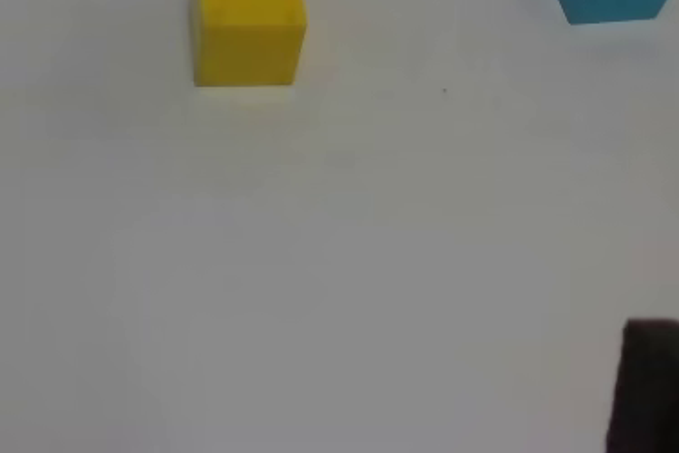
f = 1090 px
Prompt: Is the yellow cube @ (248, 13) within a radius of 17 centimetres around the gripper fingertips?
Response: no

